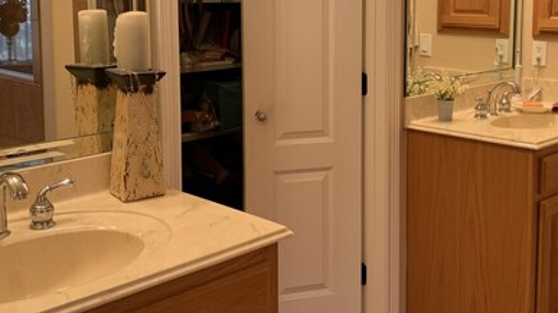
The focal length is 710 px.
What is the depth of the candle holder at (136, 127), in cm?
181.0
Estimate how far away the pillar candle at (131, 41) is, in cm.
181.6
